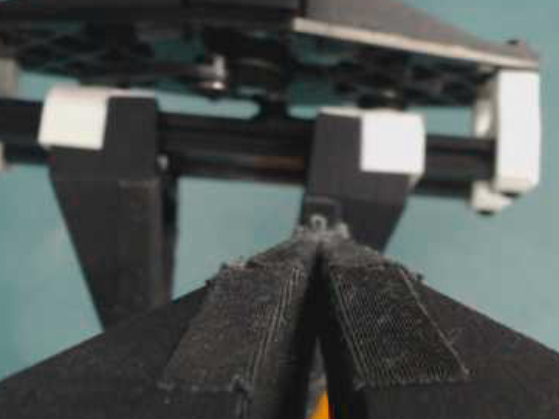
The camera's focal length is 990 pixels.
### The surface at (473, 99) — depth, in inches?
9.5 inches

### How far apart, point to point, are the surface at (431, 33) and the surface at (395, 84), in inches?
0.7 inches

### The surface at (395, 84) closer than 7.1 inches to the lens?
No

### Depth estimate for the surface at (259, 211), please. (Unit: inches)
21.4 inches

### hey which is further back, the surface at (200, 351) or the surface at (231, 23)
The surface at (231, 23)

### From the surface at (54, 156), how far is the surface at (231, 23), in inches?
1.9 inches

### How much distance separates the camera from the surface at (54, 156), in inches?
8.7 inches

